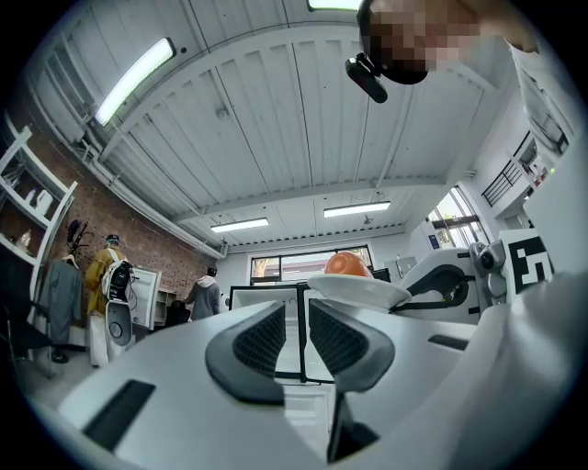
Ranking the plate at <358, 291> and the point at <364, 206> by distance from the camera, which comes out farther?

point at <364, 206>

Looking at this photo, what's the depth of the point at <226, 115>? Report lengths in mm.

1144

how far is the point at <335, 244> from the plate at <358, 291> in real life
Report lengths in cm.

397.1

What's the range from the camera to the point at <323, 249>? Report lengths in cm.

394.0

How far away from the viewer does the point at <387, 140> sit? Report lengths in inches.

57.7

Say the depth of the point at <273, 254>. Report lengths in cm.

414.4

